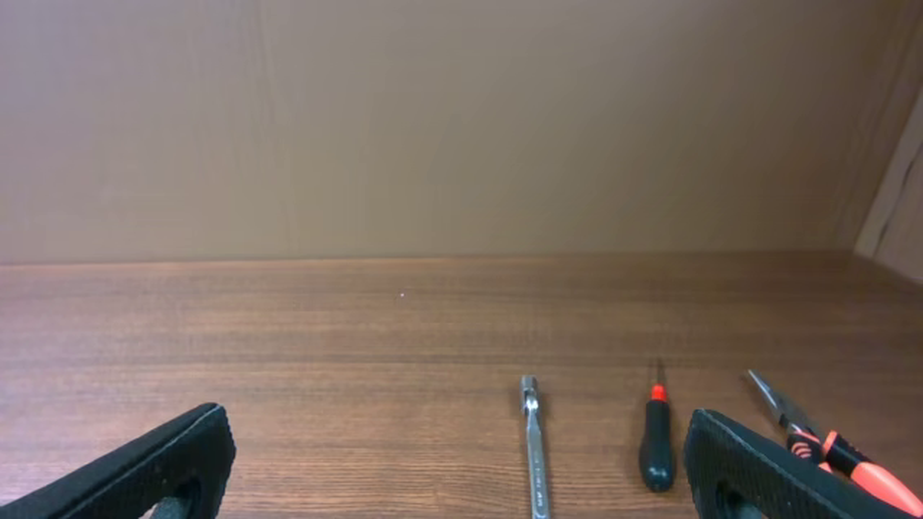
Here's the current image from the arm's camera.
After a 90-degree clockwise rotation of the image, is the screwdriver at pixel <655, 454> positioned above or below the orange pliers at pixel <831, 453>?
Above.
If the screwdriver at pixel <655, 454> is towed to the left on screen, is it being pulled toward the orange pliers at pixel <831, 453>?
No.
